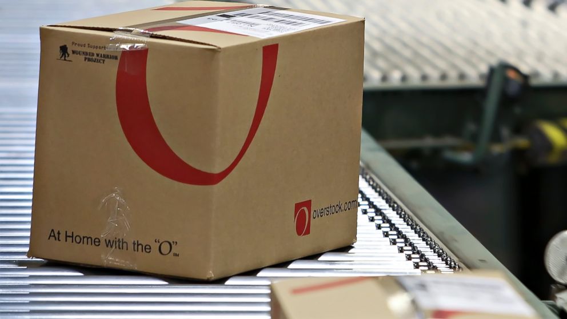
Question: What's the z-distance of the white shipping label at (262, 22) from the camera? Say it as you would aloud.
Answer: one hundred thirty-three centimetres

Question: What's the end-to-end length of the white shipping label at (262, 22)? Say it as you would aloud.
Answer: twenty centimetres

